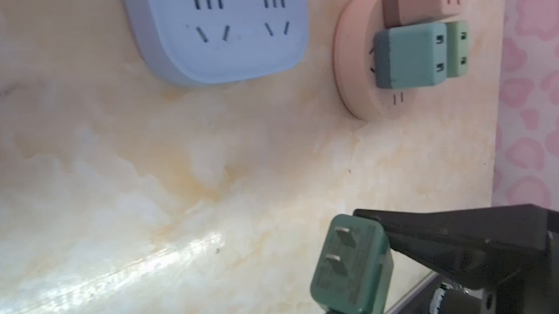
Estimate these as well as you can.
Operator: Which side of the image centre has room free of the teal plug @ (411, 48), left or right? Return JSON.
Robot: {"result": "left"}
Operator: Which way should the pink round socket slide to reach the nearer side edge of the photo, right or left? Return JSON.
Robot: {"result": "right"}
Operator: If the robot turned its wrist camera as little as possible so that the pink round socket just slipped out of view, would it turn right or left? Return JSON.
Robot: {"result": "left"}
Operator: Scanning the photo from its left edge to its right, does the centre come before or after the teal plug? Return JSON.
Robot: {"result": "before"}
